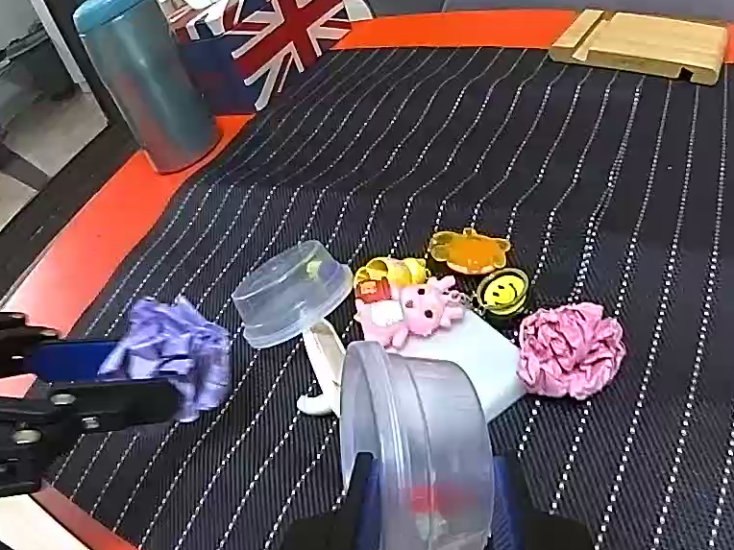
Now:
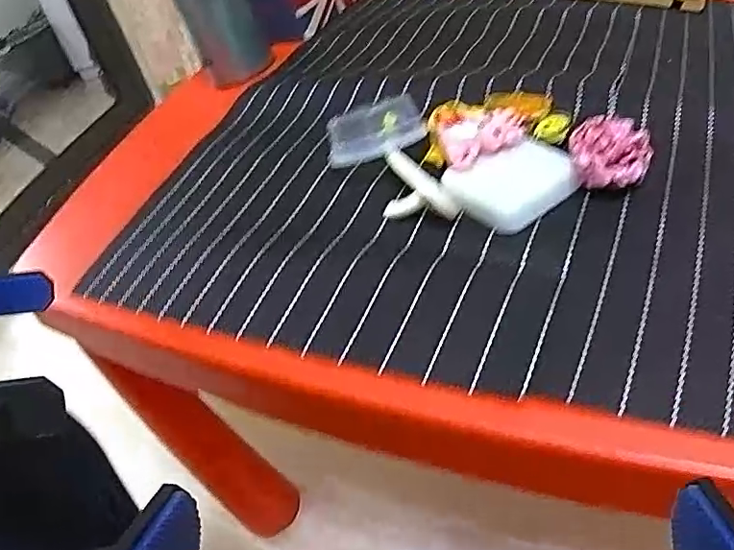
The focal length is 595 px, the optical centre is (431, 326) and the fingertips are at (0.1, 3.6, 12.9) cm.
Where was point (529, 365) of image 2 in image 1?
out of view
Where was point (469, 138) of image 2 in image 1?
[394, 322]
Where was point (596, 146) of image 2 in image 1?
[551, 350]
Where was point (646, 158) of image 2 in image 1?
[616, 359]
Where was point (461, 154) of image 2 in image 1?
[384, 340]
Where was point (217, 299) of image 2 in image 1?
[124, 490]
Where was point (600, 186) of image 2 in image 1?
[554, 396]
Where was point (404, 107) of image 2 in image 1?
[330, 257]
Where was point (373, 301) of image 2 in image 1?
[276, 531]
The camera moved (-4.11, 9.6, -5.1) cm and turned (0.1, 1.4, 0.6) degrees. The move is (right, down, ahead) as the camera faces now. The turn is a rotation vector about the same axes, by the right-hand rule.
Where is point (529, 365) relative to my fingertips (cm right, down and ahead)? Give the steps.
In image 1: out of view, so can't triangulate
Estimated depth ≈ 23.2 cm
Right of the camera = (x − centre x) × depth / focal length = (529 − 431) × 23.2 / 595 = 3.8 cm
Down from the camera = (y − centre y) × depth / focal length = (365 − 326) × 23.2 / 595 = 1.5 cm
From the fingertips = (right, down, depth) − fingertips = (3.8, 1.5, 23.2) − (0.1, 3.6, 12.9) = (3.7, -2.1, 10.3) cm
Between the fingers? no
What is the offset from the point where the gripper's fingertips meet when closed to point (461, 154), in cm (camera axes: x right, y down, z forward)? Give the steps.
In image 1: (384, 340)
Lens distortion: small
Without the rotation = (384, 340) rotated by (-0.1, -1.4, -0.6) degrees = (369, 342)
Disparity in y = 342 − 154 = 188 px
Pixels from centre = 342 − 326 = 16 px
Depth = (focal length × move down − pixels from centre × move ahead) / disparity = (595 × 9.6 − 16 × (-5.1)) / 188 = (5712 − (-81.6)) / 188 = 5793.6 / 188 = 30.8 cm
Right of the camera ≈ 1.6 cm
Down from the camera ≈ -9.2 cm
From the fingertips = (right, down, depth) − fingertips = (1.6, -9.2, 30.8) − (0.1, 3.6, 12.9) = (1.5, -12.8, 17.9) cm
Between the fingers? no
